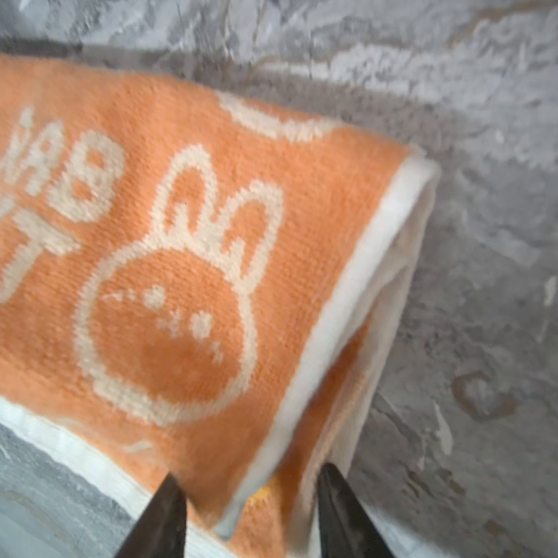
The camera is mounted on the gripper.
Input: Relative to the gripper's current aim, how far over and up or down is the orange rabbit-print terry towel at column 147, row 243?
1) 1.1 inches right, then 2.3 inches up
2) 1.1 inches right, then 2.3 inches down
3) 1.1 inches left, then 2.3 inches down
4) 1.1 inches left, then 2.3 inches up
Output: 4) 1.1 inches left, then 2.3 inches up
Input: How far in front of the end effector tip, along its axis, is the orange rabbit-print terry towel at column 147, row 243?
1) 1.7 inches
2) 1.0 inches
Output: 2) 1.0 inches
